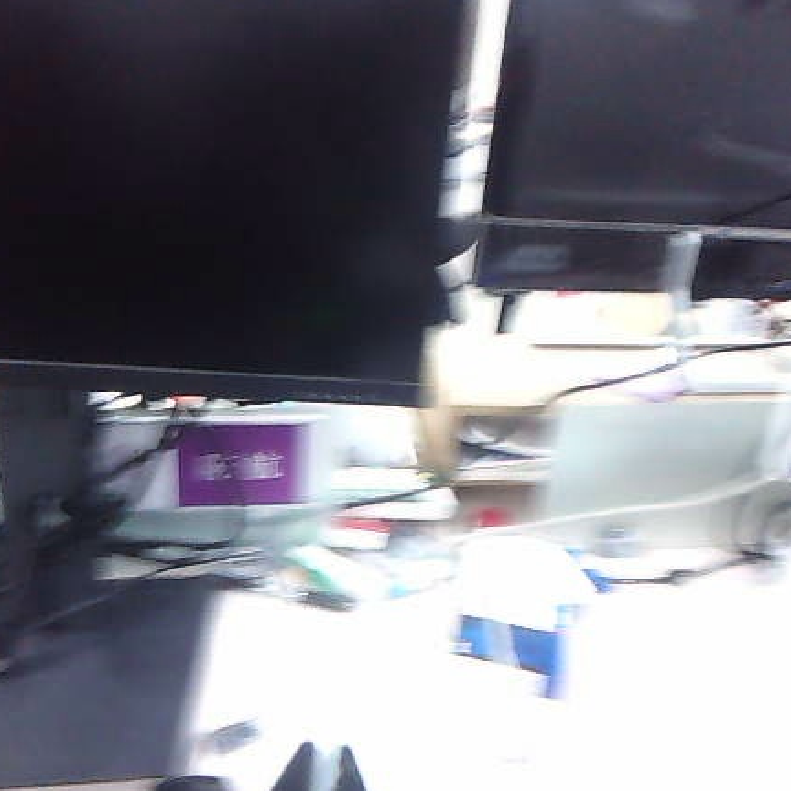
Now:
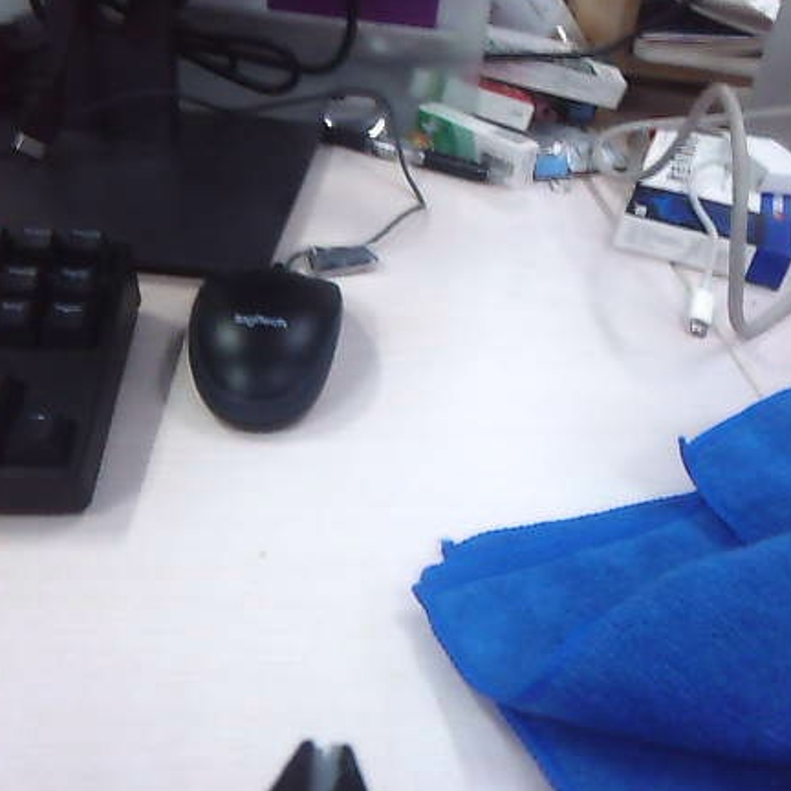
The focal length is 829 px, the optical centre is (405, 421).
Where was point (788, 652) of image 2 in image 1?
out of view
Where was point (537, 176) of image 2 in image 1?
[385, 598]
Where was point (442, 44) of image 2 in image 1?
[311, 510]
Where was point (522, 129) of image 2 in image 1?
[379, 551]
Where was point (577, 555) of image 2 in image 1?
out of view
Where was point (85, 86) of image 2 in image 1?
[37, 604]
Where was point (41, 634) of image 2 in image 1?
out of view
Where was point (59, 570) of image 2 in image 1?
out of view
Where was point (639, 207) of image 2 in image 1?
[462, 645]
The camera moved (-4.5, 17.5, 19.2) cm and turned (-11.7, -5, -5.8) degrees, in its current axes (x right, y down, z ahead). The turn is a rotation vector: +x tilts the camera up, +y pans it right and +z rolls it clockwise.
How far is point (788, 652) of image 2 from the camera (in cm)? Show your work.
Same point in image 1: out of view, so can't triangulate
Depth by eye ≈ 21.9 cm
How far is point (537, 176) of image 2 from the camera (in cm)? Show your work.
Same point in image 1: (385, 598)
Lens distortion: small
Without the rotation = (385, 598) rotated by (11.7, 5, 5.8) degrees = (448, 427)
Parallax in y = 427 - 176 = 251 px
Pixels from centre = 427 - 421 = 6 px
Depth = (focal length × move down - pixels from centre × move ahead) / parallax = (829 × 17.5 - 6 × 19.2) / 251 = (14507.5 - 115.2) / 251 = 14392.3 / 251 = 57.3 cm
